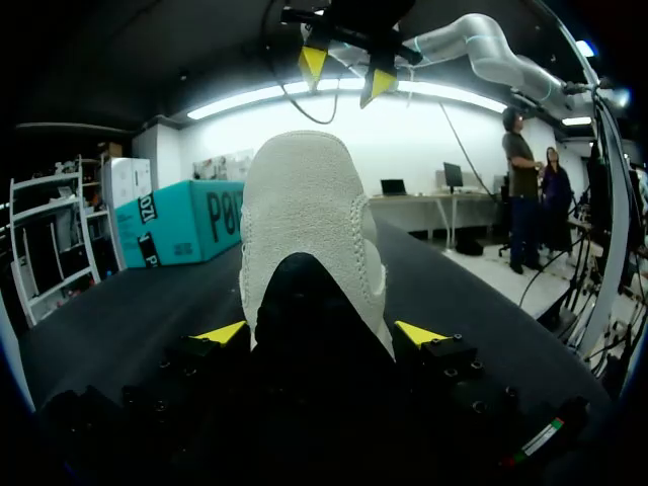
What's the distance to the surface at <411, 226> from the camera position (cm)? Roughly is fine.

323 centimetres

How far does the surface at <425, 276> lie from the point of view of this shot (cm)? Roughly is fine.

22 centimetres

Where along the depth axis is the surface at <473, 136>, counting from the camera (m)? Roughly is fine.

2.73 metres

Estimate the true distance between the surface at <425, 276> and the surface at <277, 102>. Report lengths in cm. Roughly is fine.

362 centimetres

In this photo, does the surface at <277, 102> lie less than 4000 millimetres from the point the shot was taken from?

yes

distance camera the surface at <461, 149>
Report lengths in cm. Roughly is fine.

283 centimetres

